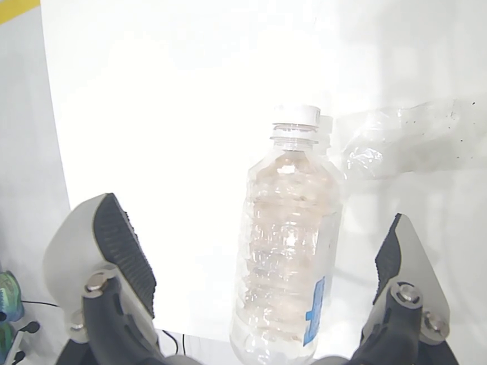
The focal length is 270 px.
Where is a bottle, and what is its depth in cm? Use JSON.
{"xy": [293, 206], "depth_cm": 19.3}
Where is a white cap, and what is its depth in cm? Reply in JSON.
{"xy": [300, 113], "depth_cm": 17.2}
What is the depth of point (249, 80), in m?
0.205
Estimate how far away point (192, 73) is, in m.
0.217
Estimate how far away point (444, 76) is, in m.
0.167
